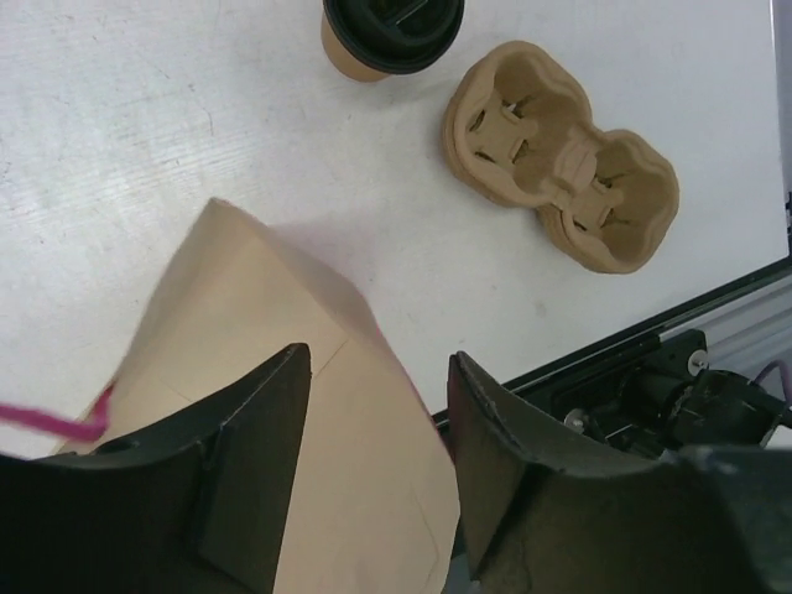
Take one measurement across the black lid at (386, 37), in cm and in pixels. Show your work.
Physical size ≈ 7.3 cm
Endpoints: (338, 37), (454, 37)
Size in the image = 454 - 338 = 116 px
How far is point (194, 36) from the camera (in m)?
0.338
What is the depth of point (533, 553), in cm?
6.3
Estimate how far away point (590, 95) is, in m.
0.444
